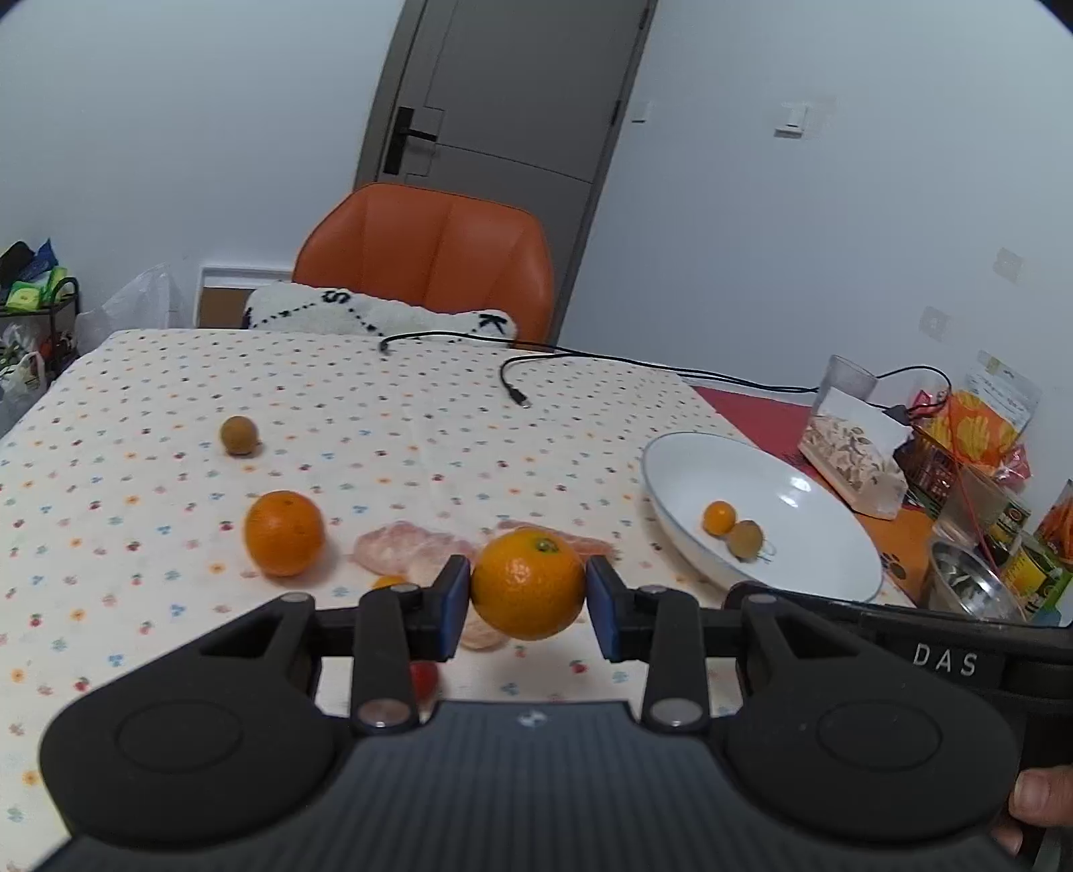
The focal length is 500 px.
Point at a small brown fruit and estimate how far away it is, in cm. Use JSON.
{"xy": [240, 431], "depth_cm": 28.0}
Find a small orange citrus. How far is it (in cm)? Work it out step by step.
Position in the image: (527, 585)
Opposite edges: (478, 558), (579, 609)
Size in the image = sqrt((579 - 478)^2 + (609 - 558)^2) = 113 px
Physical size ≈ 3.4 cm
Depth = focal length * physical size / size in the image = 500 * 3.4 / 113 = 15.0 cm
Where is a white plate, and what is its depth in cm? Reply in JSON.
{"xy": [817, 549], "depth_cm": 35.3}
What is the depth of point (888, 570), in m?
0.379
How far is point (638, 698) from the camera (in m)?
0.213
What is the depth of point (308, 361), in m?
0.433
